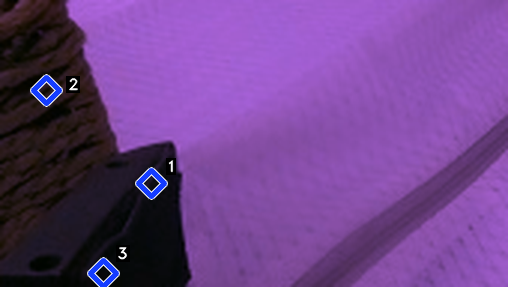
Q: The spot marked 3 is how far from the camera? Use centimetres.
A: 7.3
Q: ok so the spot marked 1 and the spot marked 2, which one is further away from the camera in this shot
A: spot marked 2
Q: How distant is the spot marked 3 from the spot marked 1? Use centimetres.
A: 1.9
